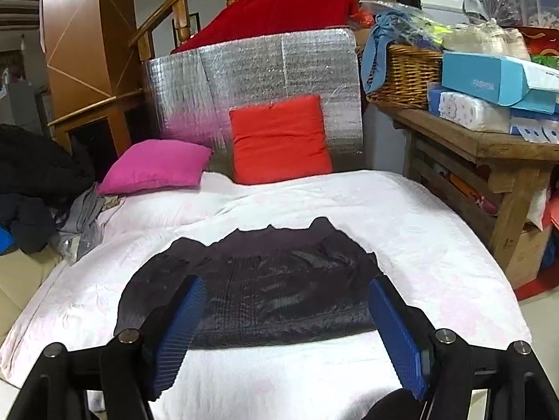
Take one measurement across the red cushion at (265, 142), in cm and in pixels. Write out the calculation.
Physical span ≈ 39.3 cm
Opposite edges: (233, 148), (324, 133)
Apparent span = √((324 − 233)² + (148 − 133)²) = 92 px
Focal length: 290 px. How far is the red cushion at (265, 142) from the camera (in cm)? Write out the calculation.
Depth = focal length × physical span ÷ apparent span = 290 × 39.3 ÷ 92 = 123.9 cm
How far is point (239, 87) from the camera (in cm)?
122.4
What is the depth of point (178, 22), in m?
1.113
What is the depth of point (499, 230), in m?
0.640
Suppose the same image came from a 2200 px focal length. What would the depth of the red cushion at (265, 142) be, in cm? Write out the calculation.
Depth = focal length × physical span ÷ apparent span = 2200 × 39.3 ÷ 92 = 939.8 cm
